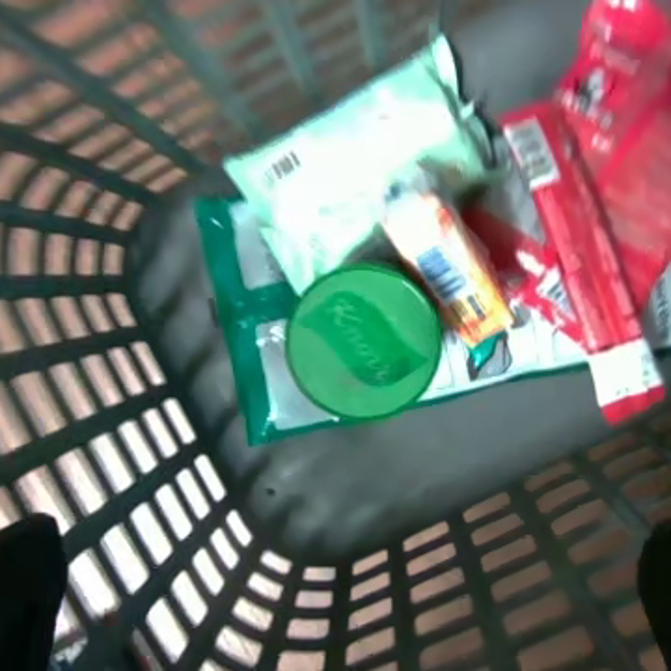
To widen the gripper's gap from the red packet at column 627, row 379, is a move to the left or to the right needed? left
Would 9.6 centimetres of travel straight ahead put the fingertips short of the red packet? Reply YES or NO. YES.
